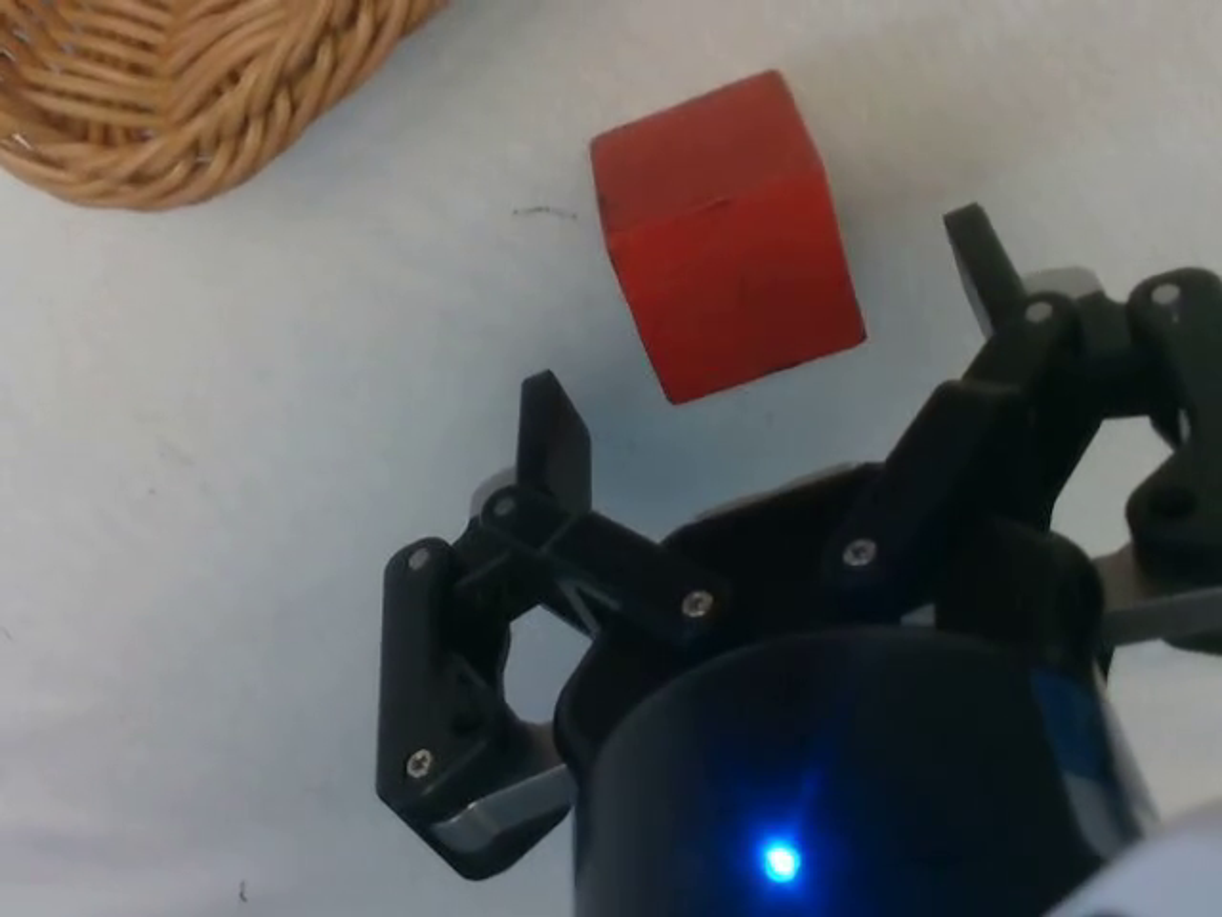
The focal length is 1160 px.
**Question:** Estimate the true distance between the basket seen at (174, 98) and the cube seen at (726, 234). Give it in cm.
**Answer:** About 11.0cm

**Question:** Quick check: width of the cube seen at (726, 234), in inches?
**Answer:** About 1.9in

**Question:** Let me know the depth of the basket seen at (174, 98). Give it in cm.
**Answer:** About 21.4cm

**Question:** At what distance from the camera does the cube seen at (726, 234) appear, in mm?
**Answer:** About 246mm

